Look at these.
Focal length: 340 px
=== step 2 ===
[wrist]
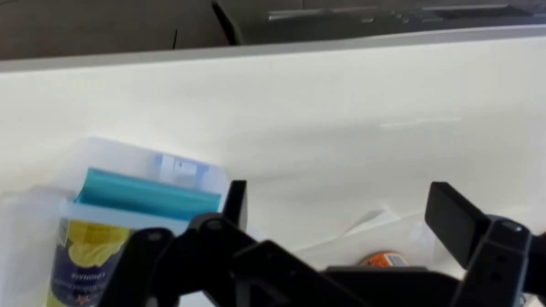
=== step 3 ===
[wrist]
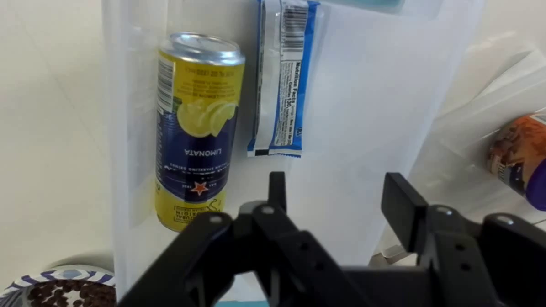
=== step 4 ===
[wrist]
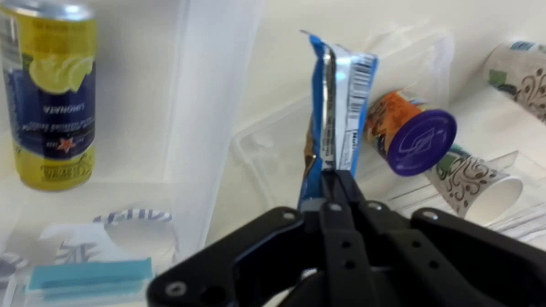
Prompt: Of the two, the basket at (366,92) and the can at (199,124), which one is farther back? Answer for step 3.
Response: the basket

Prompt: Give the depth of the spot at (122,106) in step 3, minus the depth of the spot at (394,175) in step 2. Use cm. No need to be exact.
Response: -13 centimeters

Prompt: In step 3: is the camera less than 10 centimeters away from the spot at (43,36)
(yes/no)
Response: no

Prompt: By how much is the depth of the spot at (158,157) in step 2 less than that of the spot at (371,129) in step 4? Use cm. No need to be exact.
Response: 9 centimeters

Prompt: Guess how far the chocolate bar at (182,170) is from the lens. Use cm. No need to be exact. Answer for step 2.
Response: approximately 31 centimeters

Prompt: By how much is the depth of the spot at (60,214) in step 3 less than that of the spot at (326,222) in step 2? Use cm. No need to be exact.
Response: 10 centimeters

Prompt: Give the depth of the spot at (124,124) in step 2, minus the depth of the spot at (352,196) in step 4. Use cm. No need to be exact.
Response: 16 centimeters

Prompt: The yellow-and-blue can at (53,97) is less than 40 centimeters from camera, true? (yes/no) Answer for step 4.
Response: yes

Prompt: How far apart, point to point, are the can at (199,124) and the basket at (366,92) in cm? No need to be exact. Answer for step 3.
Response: approximately 16 centimeters

